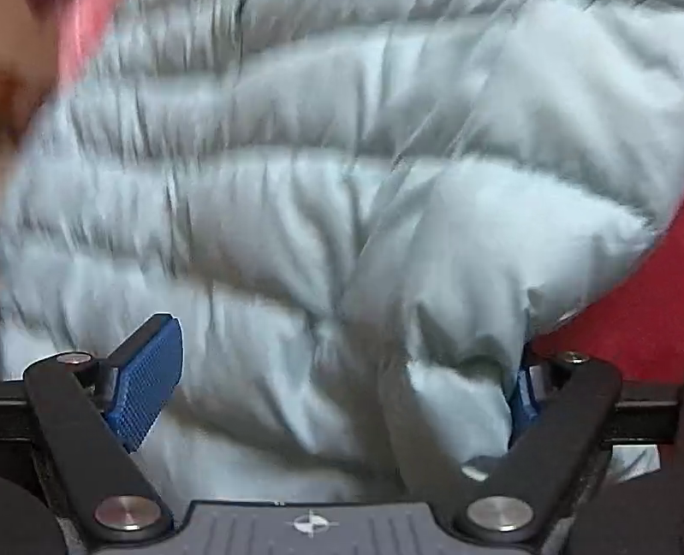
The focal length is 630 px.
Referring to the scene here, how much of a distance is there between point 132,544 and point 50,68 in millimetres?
1949

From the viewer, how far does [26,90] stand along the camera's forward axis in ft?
5.783

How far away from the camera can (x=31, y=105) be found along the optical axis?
1.809m

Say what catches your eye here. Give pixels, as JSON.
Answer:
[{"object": "jacket", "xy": [396, 44]}]

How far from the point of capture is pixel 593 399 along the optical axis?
3.33 inches

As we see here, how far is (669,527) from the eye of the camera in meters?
0.057

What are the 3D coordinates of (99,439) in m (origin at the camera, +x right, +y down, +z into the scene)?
(-0.029, 0.021, 0.073)

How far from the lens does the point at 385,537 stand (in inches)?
2.35

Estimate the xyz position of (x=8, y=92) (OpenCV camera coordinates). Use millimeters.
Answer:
(-1048, -551, 1738)

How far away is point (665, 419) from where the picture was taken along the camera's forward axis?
0.278 feet

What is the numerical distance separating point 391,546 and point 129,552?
0.025 m

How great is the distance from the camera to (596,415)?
0.081 meters

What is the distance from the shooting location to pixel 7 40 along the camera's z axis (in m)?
1.563
